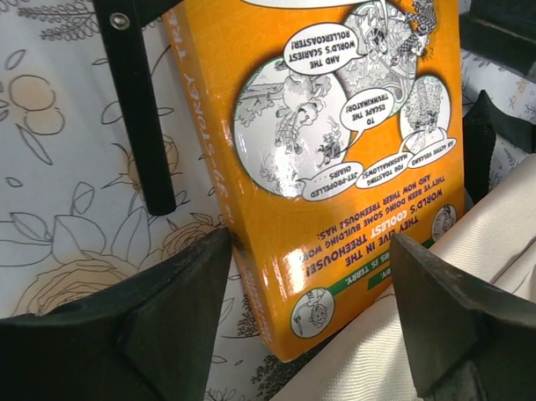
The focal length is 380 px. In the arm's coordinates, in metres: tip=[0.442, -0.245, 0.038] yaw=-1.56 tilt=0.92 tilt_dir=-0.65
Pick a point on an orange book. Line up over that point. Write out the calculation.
Orange book: pixel (326, 155)
Spot straight below the gripper: (306, 240)
Error right in the image ~ 0.009 m
Error up in the image ~ 0.034 m
Image right, in the arm's axes = (cos(yaw), sin(yaw)) = (cos(-1.56), sin(-1.56)) = (0.011, -1.000)
Image up, in the arm's axes = (-sin(yaw), cos(yaw)) = (1.000, 0.011)
Move = error right * image right + error up * image up = 0.009 * (0.011, -1.000) + 0.034 * (1.000, 0.011) = (0.034, -0.009) m
Goal = tip + move = (0.442, -0.245) + (0.034, -0.009) = (0.476, -0.254) m
Distance to move = sqrt(0.034**2 + (-0.009)**2) = 0.035 m
Lined up before the move (within 0.02 m)? 0.035 >= 0.02, so no
